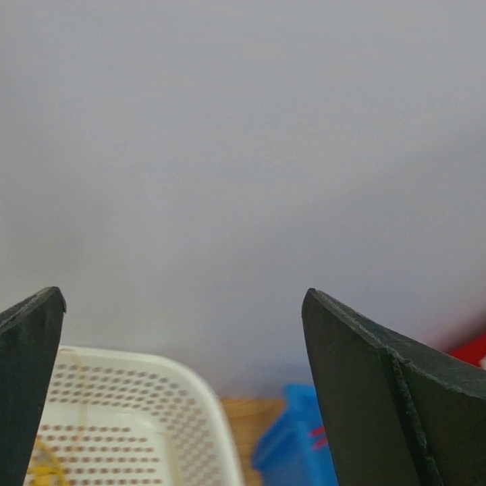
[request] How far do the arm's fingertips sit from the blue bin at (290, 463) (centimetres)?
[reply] Around 35.2 cm
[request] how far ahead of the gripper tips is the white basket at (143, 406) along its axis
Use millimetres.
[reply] Around 87 mm
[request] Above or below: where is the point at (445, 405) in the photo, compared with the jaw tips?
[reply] Below
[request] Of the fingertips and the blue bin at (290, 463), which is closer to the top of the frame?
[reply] The fingertips
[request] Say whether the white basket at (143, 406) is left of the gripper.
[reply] Yes
